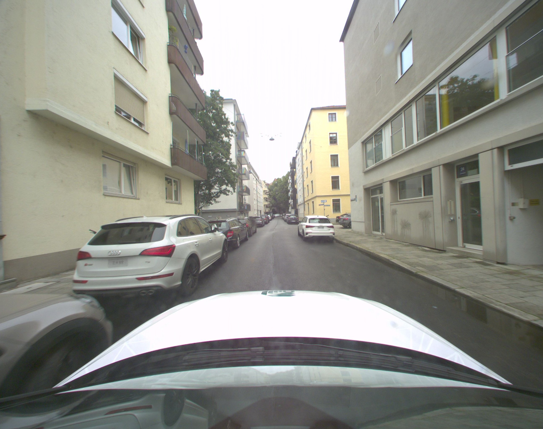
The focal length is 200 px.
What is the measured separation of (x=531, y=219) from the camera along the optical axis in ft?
16.9

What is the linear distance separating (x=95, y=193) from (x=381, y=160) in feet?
41.0

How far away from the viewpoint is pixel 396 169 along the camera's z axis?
9463 millimetres

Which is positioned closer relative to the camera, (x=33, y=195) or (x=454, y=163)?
(x=33, y=195)

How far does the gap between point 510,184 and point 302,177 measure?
40.3 meters

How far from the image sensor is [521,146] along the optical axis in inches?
182

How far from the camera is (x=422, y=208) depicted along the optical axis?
7.67 metres

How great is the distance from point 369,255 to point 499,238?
3395 millimetres

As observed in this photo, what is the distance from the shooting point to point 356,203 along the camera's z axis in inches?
570

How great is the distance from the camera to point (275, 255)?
7.50m

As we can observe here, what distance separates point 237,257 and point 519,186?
8.23m

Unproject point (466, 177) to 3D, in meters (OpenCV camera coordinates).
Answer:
(5.94, -1.11, 6.32)

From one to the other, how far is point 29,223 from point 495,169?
11.6 m

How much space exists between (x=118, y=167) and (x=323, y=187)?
25.3 m

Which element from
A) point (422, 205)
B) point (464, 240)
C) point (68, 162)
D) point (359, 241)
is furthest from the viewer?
point (359, 241)

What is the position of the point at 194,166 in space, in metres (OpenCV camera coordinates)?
(-5.21, -2.95, 13.09)

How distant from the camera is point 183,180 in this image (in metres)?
13.4

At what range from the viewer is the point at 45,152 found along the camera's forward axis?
210 inches

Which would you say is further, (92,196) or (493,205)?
(92,196)

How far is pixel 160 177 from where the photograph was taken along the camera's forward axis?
10.6 metres

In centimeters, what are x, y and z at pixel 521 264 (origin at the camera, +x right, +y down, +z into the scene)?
(595, 123, 492)

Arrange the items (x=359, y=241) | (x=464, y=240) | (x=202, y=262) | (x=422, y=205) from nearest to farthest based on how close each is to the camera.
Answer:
(x=202, y=262), (x=464, y=240), (x=422, y=205), (x=359, y=241)

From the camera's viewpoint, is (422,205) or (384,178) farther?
(384,178)
